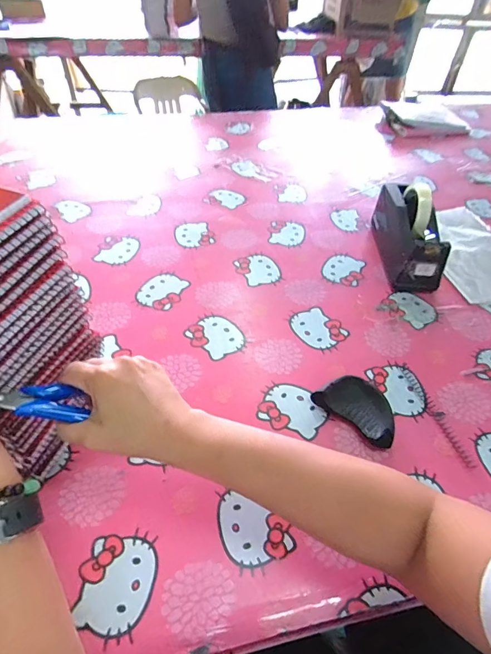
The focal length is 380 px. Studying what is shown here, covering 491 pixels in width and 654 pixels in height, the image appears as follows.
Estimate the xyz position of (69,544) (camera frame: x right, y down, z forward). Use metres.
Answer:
(-0.177, 0.219, 0.383)

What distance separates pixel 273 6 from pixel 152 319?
5.193 feet

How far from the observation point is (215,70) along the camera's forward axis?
1.660 m

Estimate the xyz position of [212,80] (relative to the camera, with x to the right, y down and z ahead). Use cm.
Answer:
(-14.6, -110.2, 170.1)

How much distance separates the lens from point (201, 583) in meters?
0.368

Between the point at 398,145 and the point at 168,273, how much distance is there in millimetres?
825

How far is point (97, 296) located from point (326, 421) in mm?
400

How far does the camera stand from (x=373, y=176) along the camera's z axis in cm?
94.7

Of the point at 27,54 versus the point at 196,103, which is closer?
the point at 27,54

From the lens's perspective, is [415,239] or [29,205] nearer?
[29,205]

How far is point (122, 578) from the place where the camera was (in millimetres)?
369

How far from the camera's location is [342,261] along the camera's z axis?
686 mm

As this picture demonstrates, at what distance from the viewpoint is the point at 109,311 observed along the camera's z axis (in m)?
0.591

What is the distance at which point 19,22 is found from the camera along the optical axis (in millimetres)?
1795

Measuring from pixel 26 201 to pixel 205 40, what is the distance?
69.29 inches

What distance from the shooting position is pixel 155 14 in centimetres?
167.0

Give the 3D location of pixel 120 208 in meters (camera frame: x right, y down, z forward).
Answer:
(-0.255, -0.243, 0.777)

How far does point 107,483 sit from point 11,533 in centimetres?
17.4

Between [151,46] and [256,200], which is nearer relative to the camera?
[256,200]

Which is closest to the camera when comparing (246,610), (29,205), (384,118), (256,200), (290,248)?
(29,205)

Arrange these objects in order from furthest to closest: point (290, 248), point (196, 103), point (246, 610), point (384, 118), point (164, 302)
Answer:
point (196, 103) → point (384, 118) → point (290, 248) → point (164, 302) → point (246, 610)

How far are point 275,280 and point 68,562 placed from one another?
47.6cm

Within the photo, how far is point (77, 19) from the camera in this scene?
6.299ft
